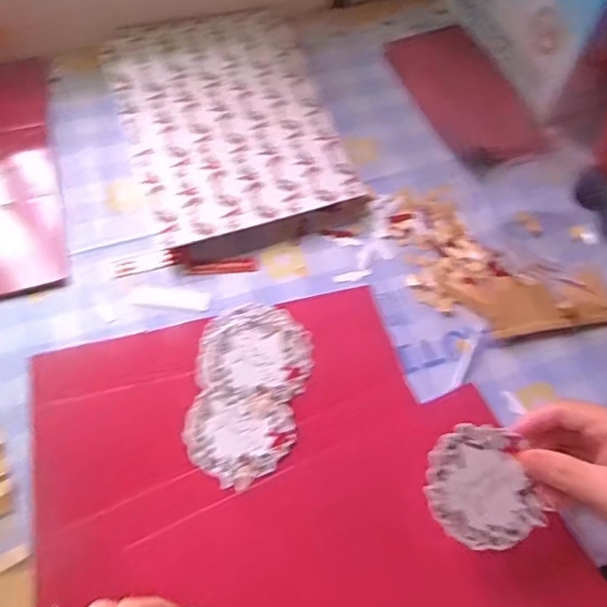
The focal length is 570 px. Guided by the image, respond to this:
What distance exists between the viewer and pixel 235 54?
0.560 meters

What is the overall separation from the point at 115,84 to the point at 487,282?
387mm

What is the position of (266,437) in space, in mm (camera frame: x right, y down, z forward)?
(-26, 91, 395)

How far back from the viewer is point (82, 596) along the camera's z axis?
358 millimetres

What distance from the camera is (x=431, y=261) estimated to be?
46.8 cm

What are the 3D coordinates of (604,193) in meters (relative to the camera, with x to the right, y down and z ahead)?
(0.251, -0.092, 0.472)

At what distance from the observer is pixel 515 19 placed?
53.5 cm

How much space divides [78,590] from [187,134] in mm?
361

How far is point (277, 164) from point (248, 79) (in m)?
0.113

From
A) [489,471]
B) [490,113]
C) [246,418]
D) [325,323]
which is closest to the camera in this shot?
[489,471]

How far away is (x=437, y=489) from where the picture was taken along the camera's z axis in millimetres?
347

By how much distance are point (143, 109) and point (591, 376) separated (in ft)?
1.451

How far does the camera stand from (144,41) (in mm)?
565

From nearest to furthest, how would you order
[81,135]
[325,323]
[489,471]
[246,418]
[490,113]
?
1. [489,471]
2. [246,418]
3. [325,323]
4. [81,135]
5. [490,113]

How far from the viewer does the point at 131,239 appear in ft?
1.535

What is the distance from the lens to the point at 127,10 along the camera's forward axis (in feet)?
1.963

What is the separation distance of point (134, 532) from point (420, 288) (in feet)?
0.891

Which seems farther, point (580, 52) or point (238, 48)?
point (238, 48)

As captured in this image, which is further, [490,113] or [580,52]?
[490,113]

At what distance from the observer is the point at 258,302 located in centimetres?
44.9

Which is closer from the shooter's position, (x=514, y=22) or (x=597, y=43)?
(x=597, y=43)

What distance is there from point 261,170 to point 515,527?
33.0 cm

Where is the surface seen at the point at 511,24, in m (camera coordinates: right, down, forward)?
(0.202, -0.271, 0.541)
